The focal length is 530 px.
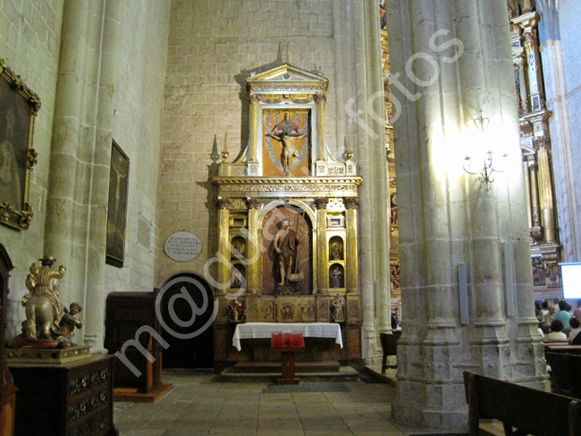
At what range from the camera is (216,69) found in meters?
12.7

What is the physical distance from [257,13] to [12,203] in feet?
30.7

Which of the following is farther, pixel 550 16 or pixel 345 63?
pixel 550 16

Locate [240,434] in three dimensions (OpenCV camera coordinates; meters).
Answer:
(-0.49, 2.15, 5.30)

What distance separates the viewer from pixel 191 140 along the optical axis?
40.5 ft

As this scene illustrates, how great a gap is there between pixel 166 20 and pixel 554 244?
12.1 meters

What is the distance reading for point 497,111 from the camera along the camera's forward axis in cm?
605

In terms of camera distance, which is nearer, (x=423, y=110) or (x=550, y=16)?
(x=423, y=110)

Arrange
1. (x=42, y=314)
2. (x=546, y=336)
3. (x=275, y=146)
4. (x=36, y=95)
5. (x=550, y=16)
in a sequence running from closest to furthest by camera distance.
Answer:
(x=42, y=314) < (x=36, y=95) < (x=546, y=336) < (x=275, y=146) < (x=550, y=16)

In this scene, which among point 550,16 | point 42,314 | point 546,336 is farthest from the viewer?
point 550,16

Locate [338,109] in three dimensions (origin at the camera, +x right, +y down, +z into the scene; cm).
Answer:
(111, -252, 1240)

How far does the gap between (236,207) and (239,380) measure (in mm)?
3757

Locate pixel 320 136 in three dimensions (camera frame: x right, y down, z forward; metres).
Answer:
(0.67, -1.84, 12.01)

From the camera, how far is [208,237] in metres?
11.9

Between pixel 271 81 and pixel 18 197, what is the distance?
7657mm

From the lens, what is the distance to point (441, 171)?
586 centimetres

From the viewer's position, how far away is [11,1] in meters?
5.42

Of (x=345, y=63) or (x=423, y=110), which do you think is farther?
(x=345, y=63)

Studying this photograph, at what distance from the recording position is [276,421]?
593 cm

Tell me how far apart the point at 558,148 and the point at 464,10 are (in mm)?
11300

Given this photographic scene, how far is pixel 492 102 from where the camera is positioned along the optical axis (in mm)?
6062

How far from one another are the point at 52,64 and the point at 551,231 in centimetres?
1398

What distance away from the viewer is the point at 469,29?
5996mm
